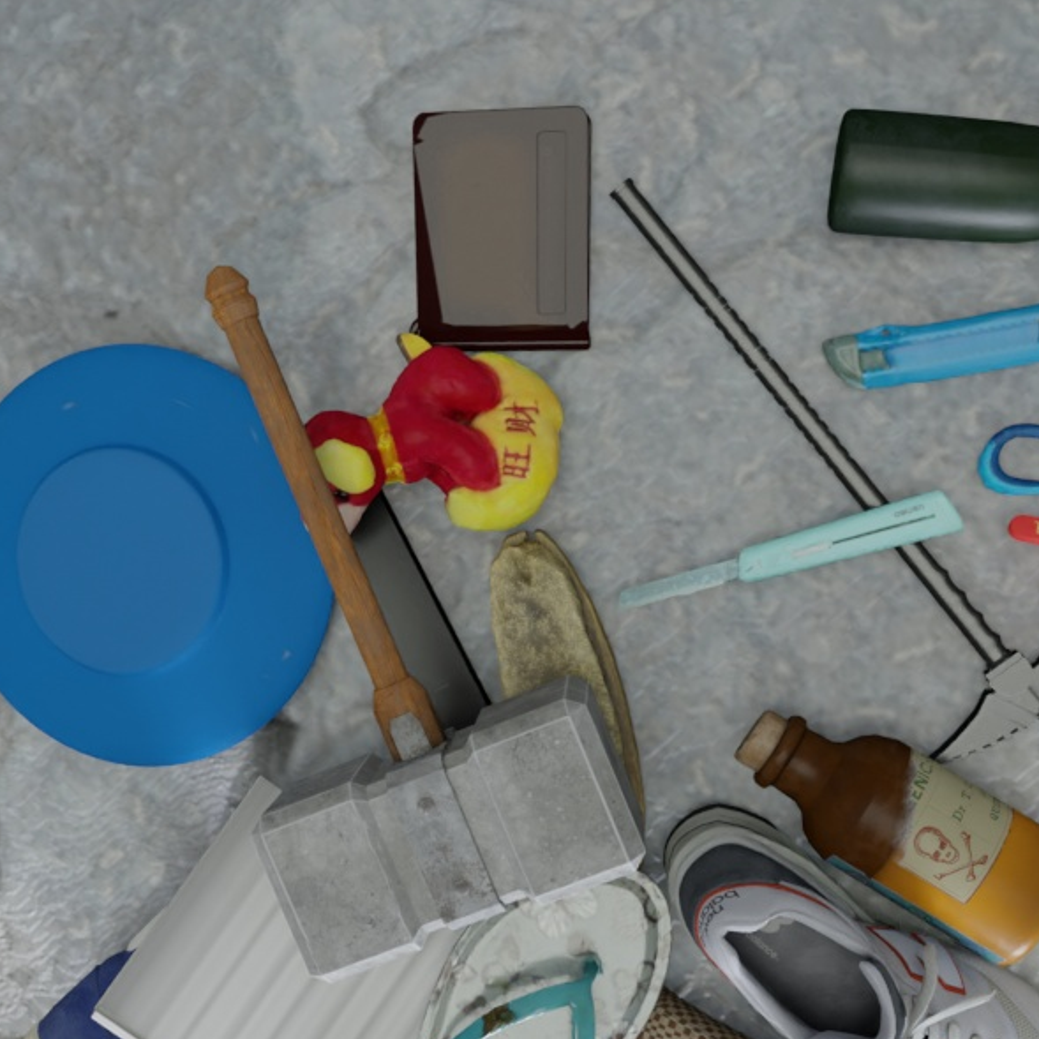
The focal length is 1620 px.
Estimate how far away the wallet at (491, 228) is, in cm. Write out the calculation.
Opposite edges: (500, 109), (500, 350)
Actual size across the line of sight ≈ 11.9 cm
Size in the image = 350 - 109 = 241 px
Depth = focal length * actual size / size in the image = 1620 * 11.9 / 241 = 80.0 cm
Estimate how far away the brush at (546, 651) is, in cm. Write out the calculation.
Opposite edges: (542, 530), (640, 826)
Actual size across the line of sight ≈ 15.5 cm
Size in the image = sqrt((640 - 542)^2 + (826 - 530)^2) = 312 px
Depth = focal length * actual size / size in the image = 1620 * 15.5 / 312 = 80.5 cm
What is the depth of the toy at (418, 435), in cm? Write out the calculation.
Opposite edges: (304, 427), (562, 427)
Actual size across the line of sight ≈ 12.6 cm
Size in the image = 562 - 304 = 258 px
Depth = focal length * actual size / size in the image = 1620 * 12.6 / 258 = 79.1 cm
